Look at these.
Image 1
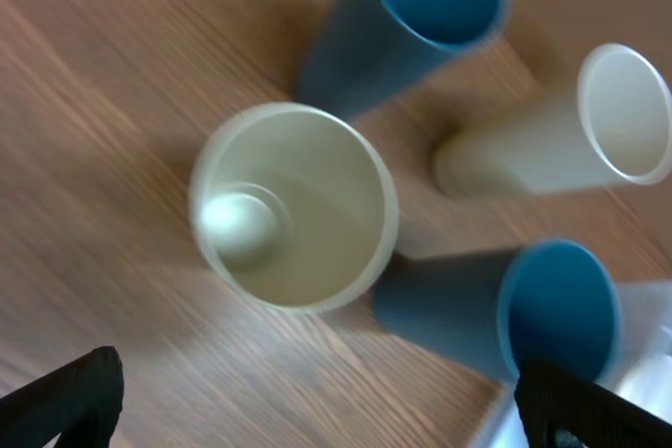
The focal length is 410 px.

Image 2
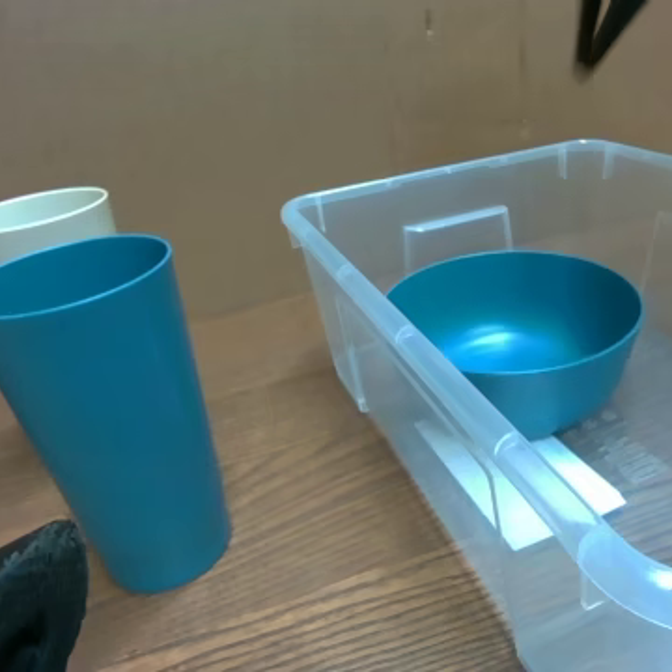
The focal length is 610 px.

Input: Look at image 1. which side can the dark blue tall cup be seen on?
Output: right
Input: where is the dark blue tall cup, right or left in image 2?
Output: left
